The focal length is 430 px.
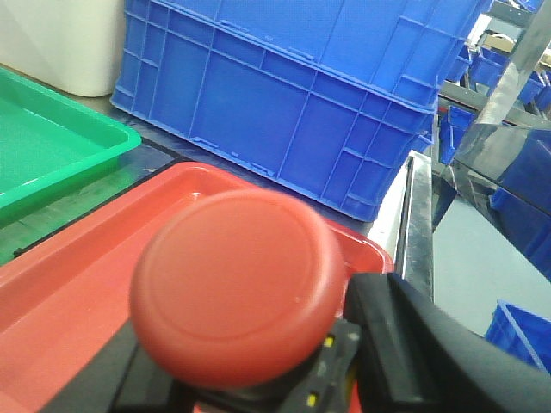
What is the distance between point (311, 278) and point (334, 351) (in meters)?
0.02

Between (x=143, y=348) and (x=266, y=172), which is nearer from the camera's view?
(x=143, y=348)

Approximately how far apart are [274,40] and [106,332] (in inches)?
14.62

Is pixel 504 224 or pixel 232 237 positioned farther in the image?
pixel 504 224

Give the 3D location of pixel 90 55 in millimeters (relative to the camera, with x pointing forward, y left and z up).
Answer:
(584, 253, 191)

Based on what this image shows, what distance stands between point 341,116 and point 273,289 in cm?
45.5

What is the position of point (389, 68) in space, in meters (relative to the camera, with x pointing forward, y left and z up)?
(0.479, -0.128, 0.142)

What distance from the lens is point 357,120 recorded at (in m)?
0.51

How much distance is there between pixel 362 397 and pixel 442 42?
446mm

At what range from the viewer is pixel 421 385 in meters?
0.08

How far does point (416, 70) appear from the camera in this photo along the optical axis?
0.47m

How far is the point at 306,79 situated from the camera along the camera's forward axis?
20.00 inches

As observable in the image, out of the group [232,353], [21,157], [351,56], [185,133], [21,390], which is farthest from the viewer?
[185,133]

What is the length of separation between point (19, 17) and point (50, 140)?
0.22 m

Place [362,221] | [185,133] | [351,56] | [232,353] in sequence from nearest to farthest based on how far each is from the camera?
[232,353] < [351,56] < [362,221] < [185,133]

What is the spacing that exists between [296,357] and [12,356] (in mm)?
265

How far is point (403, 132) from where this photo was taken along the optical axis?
49.5 cm

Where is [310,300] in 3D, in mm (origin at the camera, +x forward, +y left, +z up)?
(76, -6, -19)

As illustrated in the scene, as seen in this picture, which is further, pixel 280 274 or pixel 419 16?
pixel 419 16

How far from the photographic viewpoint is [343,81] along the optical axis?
493 mm

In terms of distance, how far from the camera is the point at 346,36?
482 millimetres

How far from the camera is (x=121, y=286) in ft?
1.10

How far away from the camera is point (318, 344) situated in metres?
0.08
